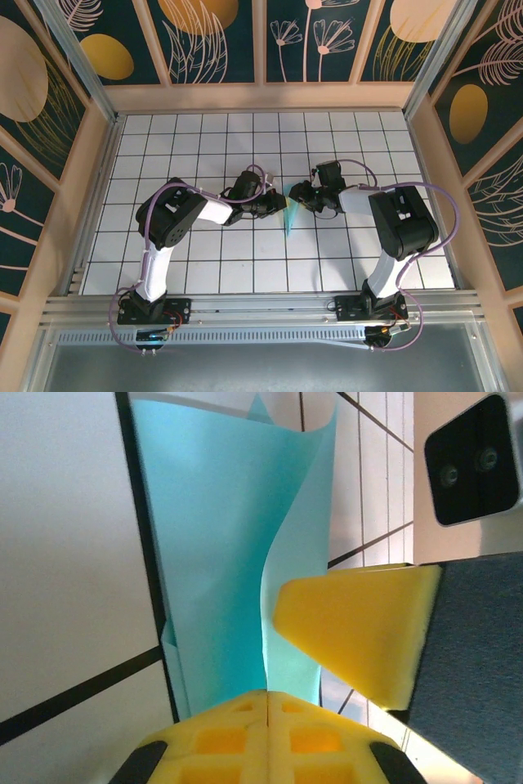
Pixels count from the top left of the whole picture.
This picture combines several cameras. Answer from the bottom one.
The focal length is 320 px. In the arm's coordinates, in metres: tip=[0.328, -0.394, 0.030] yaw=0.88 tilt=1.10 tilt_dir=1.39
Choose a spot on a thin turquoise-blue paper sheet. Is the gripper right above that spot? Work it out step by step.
Thin turquoise-blue paper sheet: at (213, 556)
Spot straight below the gripper: (264, 707)
Error right in the image ≈ -0.002 m
Error up in the image ≈ 0.044 m
Image right, in the arm's axes = (cos(yaw), sin(yaw)) = (cos(0.88), sin(0.88)) = (0.637, 0.771)
Image up, in the arm's axes = (-sin(yaw), cos(yaw)) = (-0.771, 0.637)
Move = error right × image right + error up × image up = -0.002 × (0.637, 0.771) + 0.044 × (-0.771, 0.637) = (-0.035, 0.026) m
Goal = tip + move = (0.328, -0.394) + (-0.035, 0.026) = (0.293, -0.368) m
Length of the move = √((-0.035)² + 0.026²) = 0.044 m
Lined up (within 0.02 m)? 0.044 ≥ 0.02, so no
